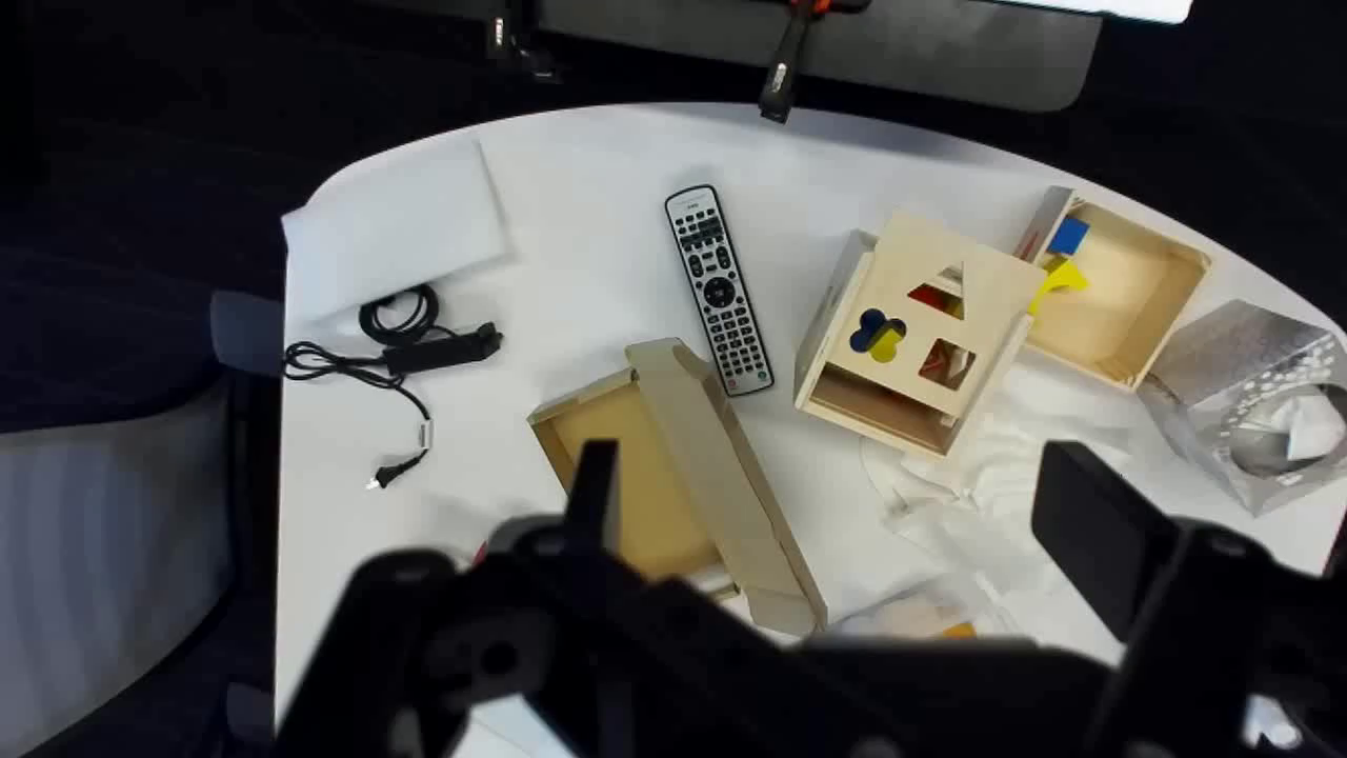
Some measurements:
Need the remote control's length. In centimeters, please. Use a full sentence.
Measured end to end, the remote control is approximately 20.6cm.
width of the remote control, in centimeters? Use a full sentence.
The remote control is roughly 4.9cm across.
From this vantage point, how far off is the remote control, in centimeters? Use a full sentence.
Seen from the camera, the remote control lies at a depth of 73.0cm.
